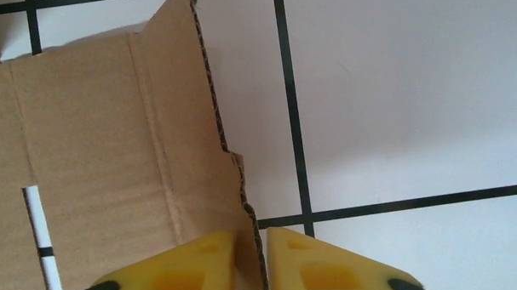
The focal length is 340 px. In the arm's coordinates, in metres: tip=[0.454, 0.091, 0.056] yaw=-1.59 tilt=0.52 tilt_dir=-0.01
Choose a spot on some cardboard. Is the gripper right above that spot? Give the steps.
Cardboard: at (106, 122)
Spot straight below the gripper: (251, 213)
Offset right in the image ≈ -0.058 m
Offset up in the image ≈ 0.038 m
Image right, in the arm's axes = (cos(yaw), sin(yaw)) = (cos(-1.59), sin(-1.59)) = (-0.019, -1.000)
Image up, in the arm's axes = (-sin(yaw), cos(yaw)) = (1.000, -0.019)
Move = offset right * image right + offset up * image up = -0.058 * (-0.019, -1.000) + 0.038 * (1.000, -0.019) = (0.039, 0.057) m
New position = tip + move = (0.454, 0.091) + (0.039, 0.057) = (0.493, 0.148) m
Distance to move = sqrt(0.039^2 + 0.057^2) = 0.069 m
Lined up (within 0.02 m)? 0.069 >= 0.02, so no
